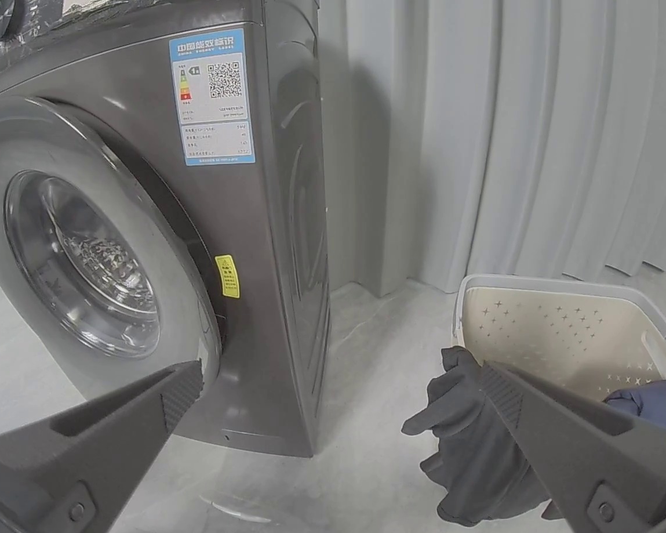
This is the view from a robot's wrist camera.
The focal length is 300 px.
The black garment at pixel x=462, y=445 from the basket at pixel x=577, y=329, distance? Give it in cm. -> Estimated: 36.3 centimeters.
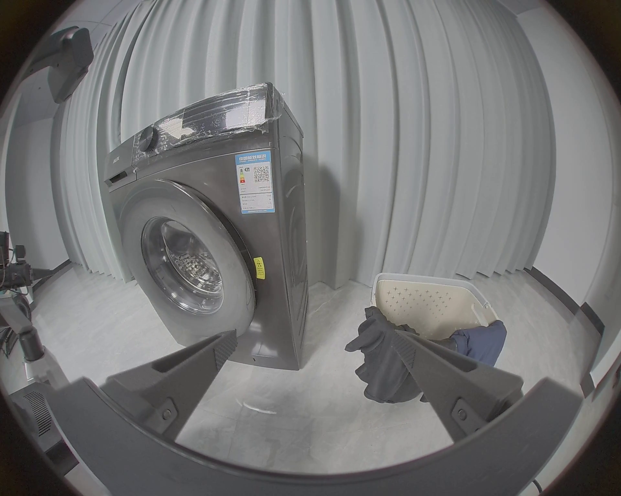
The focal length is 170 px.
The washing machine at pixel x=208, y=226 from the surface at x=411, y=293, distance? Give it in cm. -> Estimated: 63.2 centimeters.
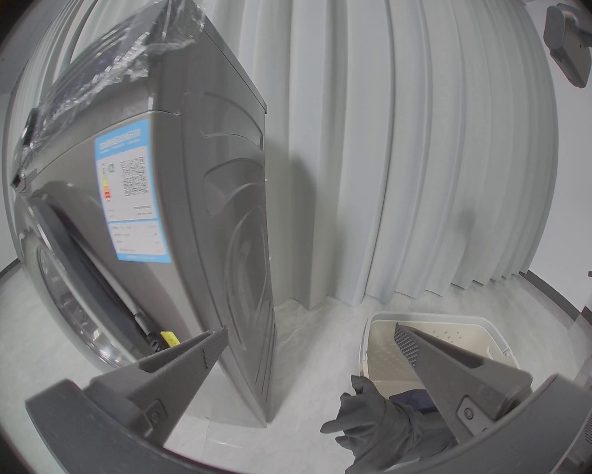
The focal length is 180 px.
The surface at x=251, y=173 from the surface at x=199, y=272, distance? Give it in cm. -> Estimated: 24.1 centimeters.
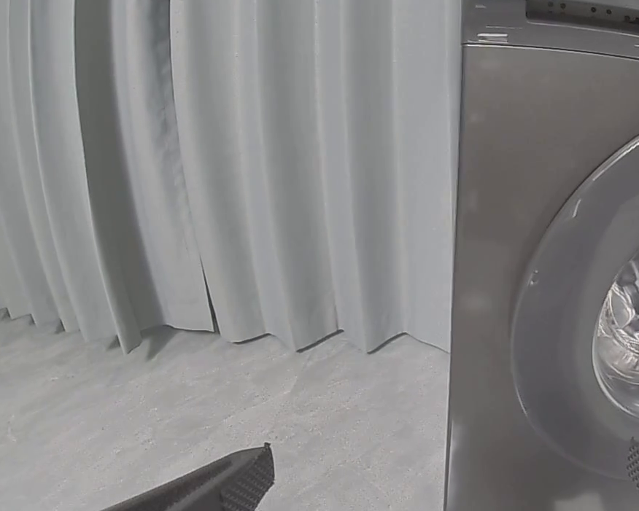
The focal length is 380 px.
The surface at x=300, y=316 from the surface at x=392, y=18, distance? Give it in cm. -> Estimated: 78.0 centimeters.
